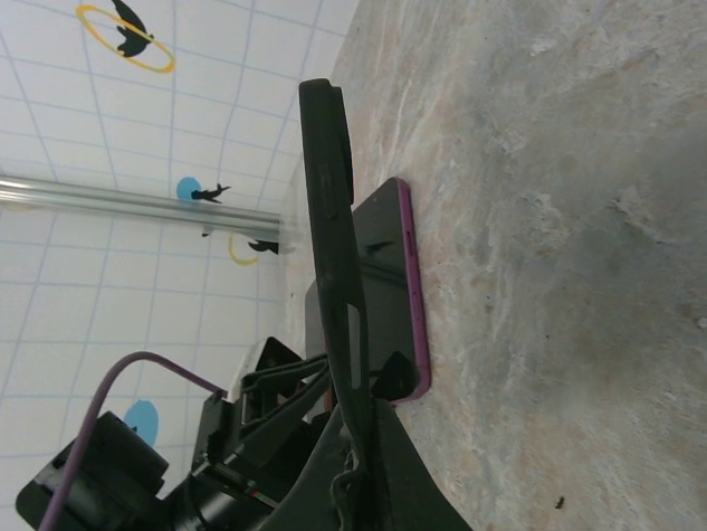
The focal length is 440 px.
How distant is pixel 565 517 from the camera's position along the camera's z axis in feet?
0.49

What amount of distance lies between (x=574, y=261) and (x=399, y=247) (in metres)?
0.13

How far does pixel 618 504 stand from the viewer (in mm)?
131

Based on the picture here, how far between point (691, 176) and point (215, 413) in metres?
0.27

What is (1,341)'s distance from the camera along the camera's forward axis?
0.63 meters

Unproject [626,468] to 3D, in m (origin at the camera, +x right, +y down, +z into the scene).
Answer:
(0.082, 0.061, 0.130)

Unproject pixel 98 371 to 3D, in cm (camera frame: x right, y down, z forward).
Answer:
(-38.5, 16.1, 65.8)

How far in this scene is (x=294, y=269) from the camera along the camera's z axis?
63.1 centimetres

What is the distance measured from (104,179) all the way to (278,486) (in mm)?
667

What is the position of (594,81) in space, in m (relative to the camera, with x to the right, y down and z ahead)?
(0.087, -0.067, 0.156)

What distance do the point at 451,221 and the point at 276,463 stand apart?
17.2 cm

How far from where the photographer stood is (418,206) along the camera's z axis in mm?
279

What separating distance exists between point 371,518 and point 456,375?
0.527 feet

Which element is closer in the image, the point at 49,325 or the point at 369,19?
the point at 369,19

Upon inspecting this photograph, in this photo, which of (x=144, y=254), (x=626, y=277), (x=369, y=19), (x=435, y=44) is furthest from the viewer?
(x=144, y=254)

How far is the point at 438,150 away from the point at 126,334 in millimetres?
624

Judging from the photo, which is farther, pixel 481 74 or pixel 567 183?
pixel 481 74

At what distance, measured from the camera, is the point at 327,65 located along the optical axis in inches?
21.68

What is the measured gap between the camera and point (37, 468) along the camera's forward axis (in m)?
0.58

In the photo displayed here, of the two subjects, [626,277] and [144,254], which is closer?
[626,277]

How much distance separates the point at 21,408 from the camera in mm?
606

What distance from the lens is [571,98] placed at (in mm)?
166

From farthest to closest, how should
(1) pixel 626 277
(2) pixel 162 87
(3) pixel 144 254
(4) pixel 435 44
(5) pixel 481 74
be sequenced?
(3) pixel 144 254
(2) pixel 162 87
(4) pixel 435 44
(5) pixel 481 74
(1) pixel 626 277
